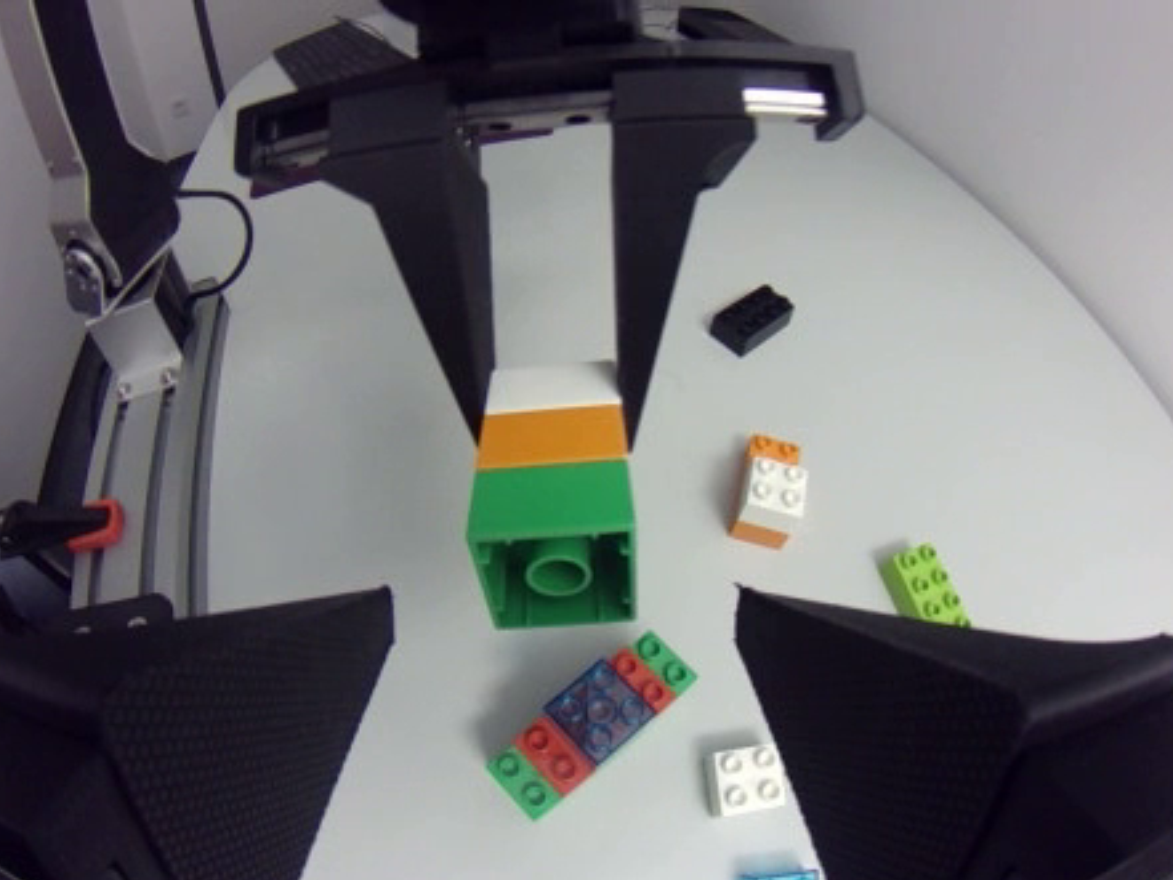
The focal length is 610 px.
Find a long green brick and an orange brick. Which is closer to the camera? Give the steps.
Long green brick: at (918, 580), depth: about 29.1 cm
Orange brick: at (551, 437), depth: about 12.9 cm
Comparison: 12.9 < 29.1
Answer: orange brick
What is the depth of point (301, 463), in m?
0.352
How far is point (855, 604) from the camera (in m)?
0.306
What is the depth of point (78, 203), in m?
0.234
